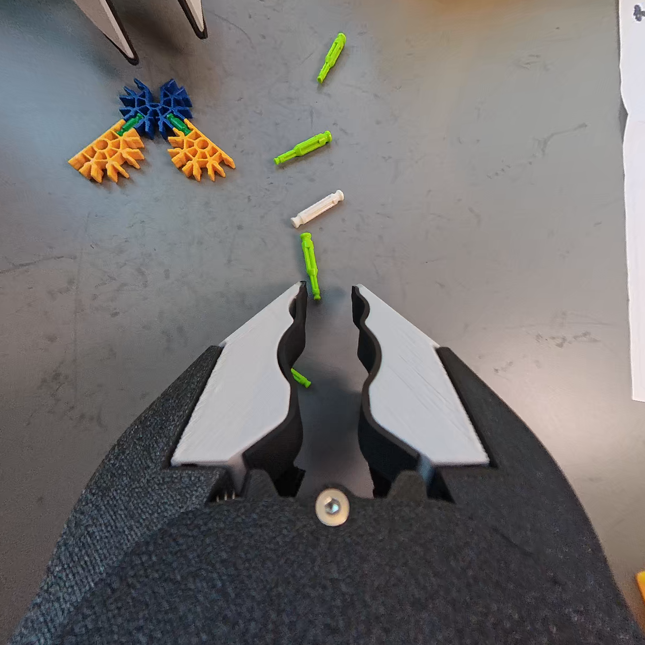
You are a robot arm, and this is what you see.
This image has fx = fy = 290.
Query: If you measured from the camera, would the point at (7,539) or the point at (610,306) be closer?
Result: The point at (7,539)
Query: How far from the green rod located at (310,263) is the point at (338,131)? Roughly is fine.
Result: 90 mm
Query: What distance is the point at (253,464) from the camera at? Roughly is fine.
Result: 66 mm
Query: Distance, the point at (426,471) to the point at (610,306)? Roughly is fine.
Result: 184 mm
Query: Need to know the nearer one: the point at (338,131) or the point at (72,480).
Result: The point at (72,480)
